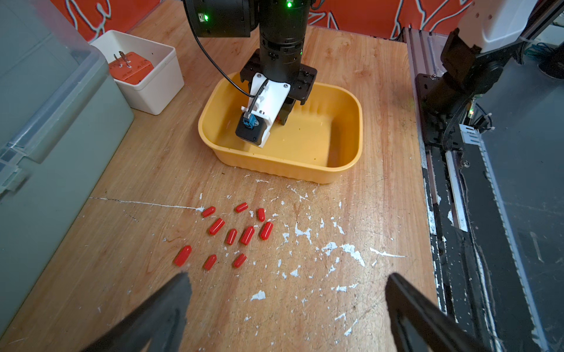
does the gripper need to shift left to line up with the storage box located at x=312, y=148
No.
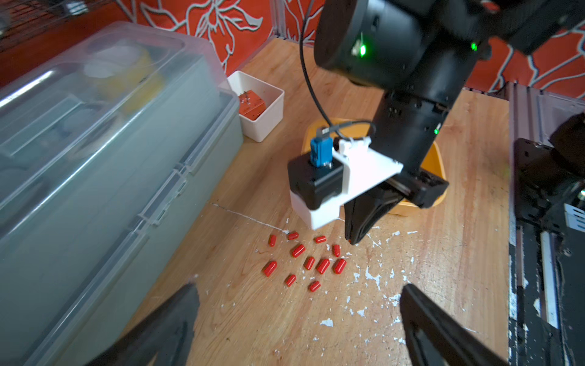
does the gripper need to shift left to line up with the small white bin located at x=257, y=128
Yes.
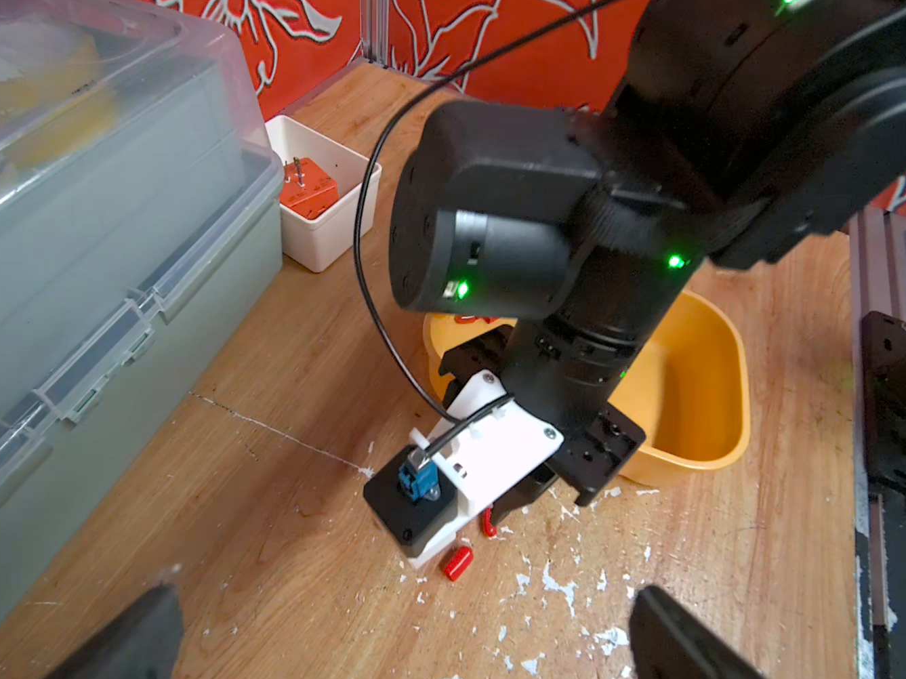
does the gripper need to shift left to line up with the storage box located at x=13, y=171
Yes.
